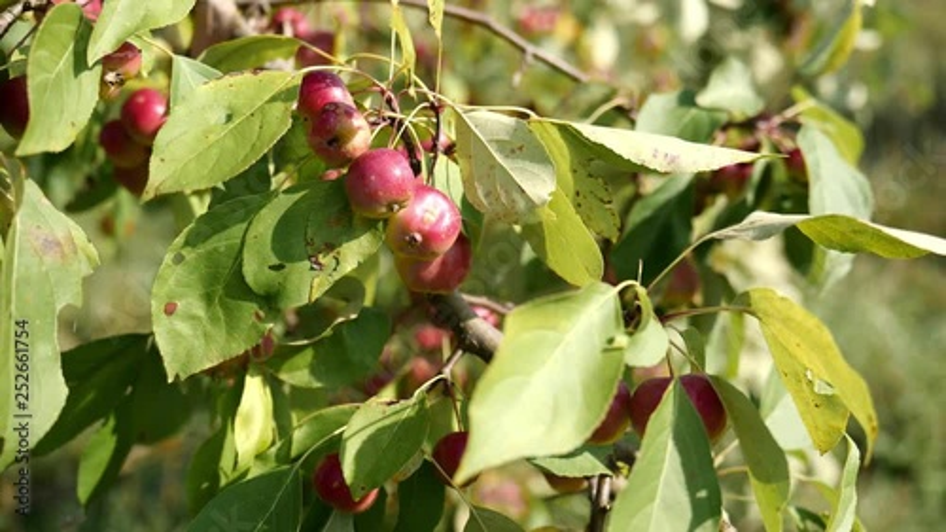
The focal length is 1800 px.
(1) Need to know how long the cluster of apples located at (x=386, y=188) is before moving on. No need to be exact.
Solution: roughly 8 centimeters
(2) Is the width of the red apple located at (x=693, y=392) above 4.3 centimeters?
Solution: no
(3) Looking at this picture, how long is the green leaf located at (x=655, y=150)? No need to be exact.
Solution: roughly 7 centimeters
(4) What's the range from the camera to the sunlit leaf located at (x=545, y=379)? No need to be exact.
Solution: roughly 48 centimeters
